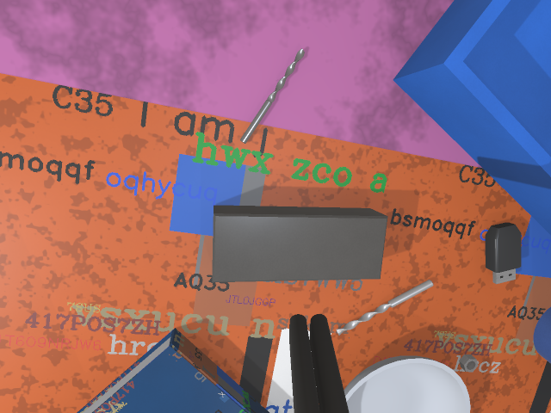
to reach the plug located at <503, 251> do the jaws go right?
Yes
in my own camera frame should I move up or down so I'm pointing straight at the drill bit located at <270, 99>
In image space, the end effector points at the drill bit located at <270, 99> after moving up.
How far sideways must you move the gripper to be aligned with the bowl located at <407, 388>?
For the fingers to line up with the bowl located at <407, 388>, the hand should shift 7.8 centimetres to the right.
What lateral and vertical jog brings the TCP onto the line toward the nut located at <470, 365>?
In the plane perpendicular to the gripper's axis, the tool must move to align with the nut located at <470, 365> by 12.4 centimetres to the right and 10.9 centimetres down.
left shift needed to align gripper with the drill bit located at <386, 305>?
No
